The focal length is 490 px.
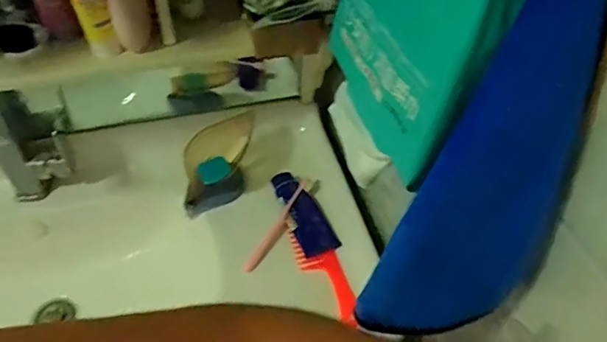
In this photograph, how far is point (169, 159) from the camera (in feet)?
2.856

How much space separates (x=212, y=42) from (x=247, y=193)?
0.868 feet

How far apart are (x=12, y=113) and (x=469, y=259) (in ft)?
2.152

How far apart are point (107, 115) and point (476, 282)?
93.9 cm

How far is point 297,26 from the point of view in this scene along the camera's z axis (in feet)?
1.997

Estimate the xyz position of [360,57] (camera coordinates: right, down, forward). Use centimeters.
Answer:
(5.1, -10.3, 43.8)

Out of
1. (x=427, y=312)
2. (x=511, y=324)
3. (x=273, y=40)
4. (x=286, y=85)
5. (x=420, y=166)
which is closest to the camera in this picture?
(x=420, y=166)

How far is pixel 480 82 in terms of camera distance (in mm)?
309

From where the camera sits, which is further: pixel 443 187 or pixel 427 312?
pixel 427 312

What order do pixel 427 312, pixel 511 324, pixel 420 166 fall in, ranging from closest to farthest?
pixel 420 166 → pixel 427 312 → pixel 511 324

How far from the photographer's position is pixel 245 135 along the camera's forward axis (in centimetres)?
83.7

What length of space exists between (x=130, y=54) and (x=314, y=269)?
0.403 m

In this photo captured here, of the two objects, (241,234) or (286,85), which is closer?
(241,234)

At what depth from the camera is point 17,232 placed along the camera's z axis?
82.2 cm

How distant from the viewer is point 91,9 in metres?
0.572

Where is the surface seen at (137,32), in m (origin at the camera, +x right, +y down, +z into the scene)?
(-0.219, -0.182, 0.641)

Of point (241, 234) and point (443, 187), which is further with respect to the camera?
point (241, 234)

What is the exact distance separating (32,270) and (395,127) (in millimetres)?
726

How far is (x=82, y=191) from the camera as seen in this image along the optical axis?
84.3cm

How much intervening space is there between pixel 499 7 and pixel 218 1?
1.504 feet

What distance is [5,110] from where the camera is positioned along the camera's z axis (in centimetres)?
68.5

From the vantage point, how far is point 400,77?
36.9cm

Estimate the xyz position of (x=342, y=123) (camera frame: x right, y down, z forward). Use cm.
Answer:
(3.9, -4.7, 48.5)
